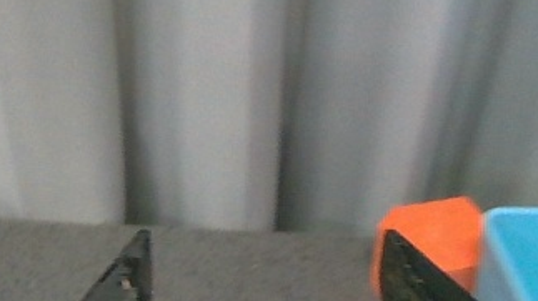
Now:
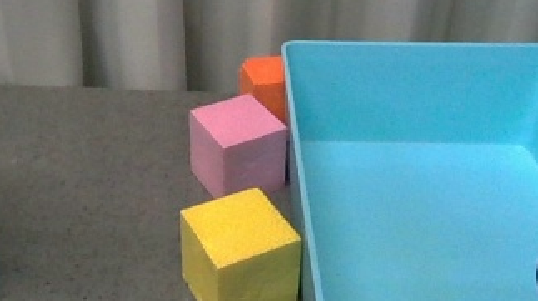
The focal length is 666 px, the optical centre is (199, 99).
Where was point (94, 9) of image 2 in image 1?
[145, 115]
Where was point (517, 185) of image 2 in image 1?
out of view
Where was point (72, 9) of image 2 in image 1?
[114, 118]
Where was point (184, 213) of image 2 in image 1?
out of view
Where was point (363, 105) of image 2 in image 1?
out of view
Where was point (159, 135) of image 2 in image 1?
out of view
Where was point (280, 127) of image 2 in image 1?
out of view
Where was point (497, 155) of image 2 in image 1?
out of view
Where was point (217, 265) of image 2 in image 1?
out of view
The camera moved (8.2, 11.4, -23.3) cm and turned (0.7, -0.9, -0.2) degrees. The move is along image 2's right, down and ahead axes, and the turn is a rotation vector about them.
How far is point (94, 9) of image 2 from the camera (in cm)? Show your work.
In image 1: (145, 115)
Lens distortion: small
Without the rotation = (145, 115) rotated by (-0.7, 0.9, 0.2) degrees = (155, 123)
Shift in y = 123 - 9 = 114 px
Pixels from centre = 123 - 99 = 24 px
Depth = (focal length * move down - pixels from centre * move ahead) / shift = (666 * 11.4 - 24 * (-23.3)) / 114 = (7592.4 - (-559.2)) / 114 = 8151.6 / 114 = 71.5 cm
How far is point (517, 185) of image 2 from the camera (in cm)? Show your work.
In image 1: out of view, so can't triangulate
Estimated depth ≈ 56.5 cm
